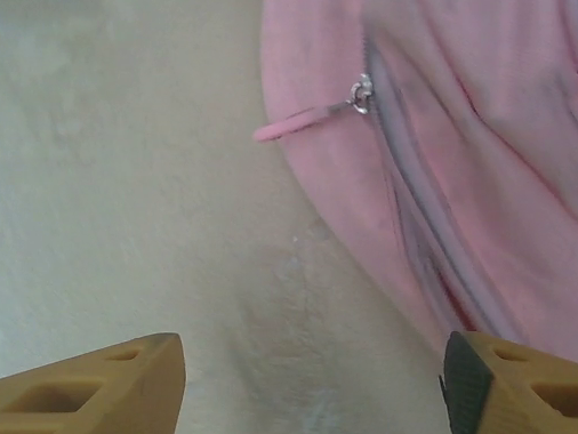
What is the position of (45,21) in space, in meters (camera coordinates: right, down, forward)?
(-0.093, -0.075, 0.172)

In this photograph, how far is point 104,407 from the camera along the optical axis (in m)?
0.07

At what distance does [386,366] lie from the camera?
0.18 m

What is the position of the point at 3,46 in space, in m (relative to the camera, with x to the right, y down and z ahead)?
(-0.105, -0.063, 0.168)

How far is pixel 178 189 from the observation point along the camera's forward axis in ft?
0.57

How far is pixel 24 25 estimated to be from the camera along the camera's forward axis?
0.17 metres

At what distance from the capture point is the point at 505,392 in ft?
0.22

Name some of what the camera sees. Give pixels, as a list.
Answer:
- student bag (499, 149)

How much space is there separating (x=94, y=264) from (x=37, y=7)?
0.332 ft

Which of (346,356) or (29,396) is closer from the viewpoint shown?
(29,396)

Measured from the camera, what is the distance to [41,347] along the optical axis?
0.512 ft

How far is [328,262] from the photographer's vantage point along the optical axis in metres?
0.18

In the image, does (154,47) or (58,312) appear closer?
(58,312)

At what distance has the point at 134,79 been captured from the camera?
0.18 metres

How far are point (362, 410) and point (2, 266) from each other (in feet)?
0.46

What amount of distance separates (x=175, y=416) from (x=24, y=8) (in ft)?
0.53

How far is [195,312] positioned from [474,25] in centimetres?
13.3

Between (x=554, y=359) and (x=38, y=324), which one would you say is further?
(x=38, y=324)
